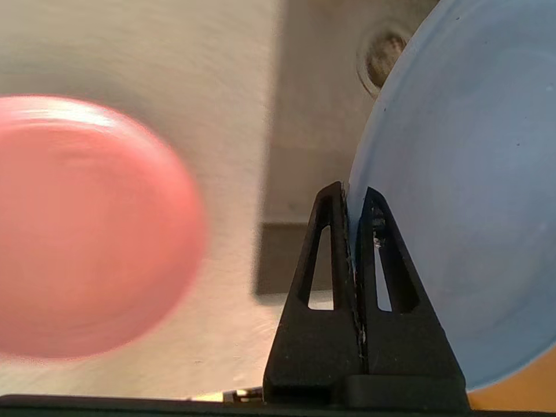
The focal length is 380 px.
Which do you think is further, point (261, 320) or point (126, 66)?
point (261, 320)

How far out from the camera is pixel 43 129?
273 mm

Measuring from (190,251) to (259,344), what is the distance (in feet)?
0.46

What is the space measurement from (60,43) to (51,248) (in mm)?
150

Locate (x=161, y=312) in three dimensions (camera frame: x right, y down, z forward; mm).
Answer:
(-97, 88, 323)

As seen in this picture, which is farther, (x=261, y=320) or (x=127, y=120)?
(x=261, y=320)

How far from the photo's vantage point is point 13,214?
11.39 inches

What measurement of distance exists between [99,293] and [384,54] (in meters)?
0.52

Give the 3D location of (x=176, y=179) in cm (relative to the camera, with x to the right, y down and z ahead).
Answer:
(-7.9, -2.3, 30.6)

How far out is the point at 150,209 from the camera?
0.32 metres

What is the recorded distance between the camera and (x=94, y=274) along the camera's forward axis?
1.035 feet

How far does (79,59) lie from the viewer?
0.28 metres

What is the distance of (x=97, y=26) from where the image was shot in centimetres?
27.7

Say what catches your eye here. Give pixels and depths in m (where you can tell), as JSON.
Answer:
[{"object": "salmon-pink plate", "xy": [52, 226], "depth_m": 0.302}, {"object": "grey-blue plate", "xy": [511, 191]}]

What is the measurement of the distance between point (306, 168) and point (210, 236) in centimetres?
27.9

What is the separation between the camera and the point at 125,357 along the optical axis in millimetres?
359

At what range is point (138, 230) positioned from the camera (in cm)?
32.4

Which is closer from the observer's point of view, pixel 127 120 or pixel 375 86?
pixel 127 120
